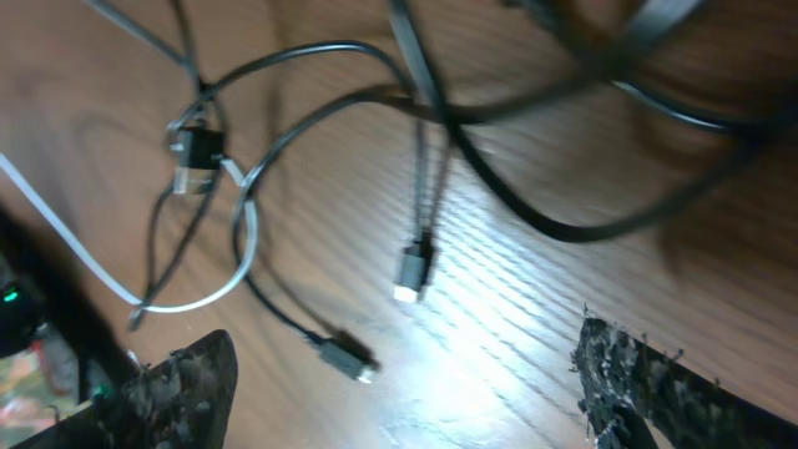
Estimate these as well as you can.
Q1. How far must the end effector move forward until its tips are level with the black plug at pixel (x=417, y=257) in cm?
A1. 6.3 cm

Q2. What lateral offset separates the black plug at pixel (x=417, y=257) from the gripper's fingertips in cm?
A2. 0.8 cm right

